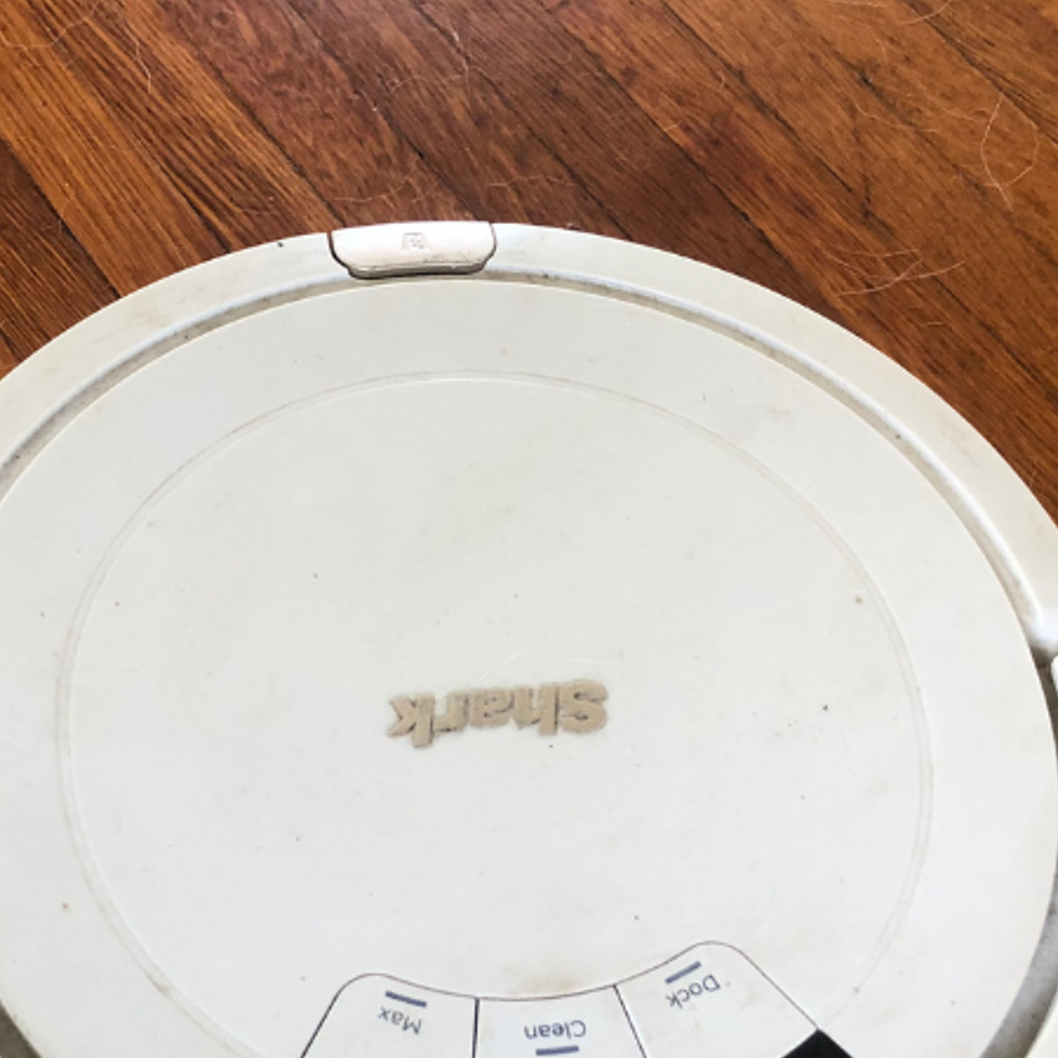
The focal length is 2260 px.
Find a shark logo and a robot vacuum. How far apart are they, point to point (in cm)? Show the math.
Shark logo: at (501, 711), depth ≈ 55.3 cm
Robot vacuum: at (487, 845), depth ≈ 53.9 cm
Gap across the image ≈ 3.3 cm
Depth gap = 55.3 - 53.9 = 1.4 cm
Total distance = √(gap across the image² + depth gap²) = √(3.3² + 1.4²) = 3.6 cm
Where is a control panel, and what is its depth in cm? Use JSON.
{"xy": [553, 1047], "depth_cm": 51.8}
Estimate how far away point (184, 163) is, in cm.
69.8
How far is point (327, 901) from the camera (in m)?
0.53
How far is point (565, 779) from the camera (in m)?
0.55
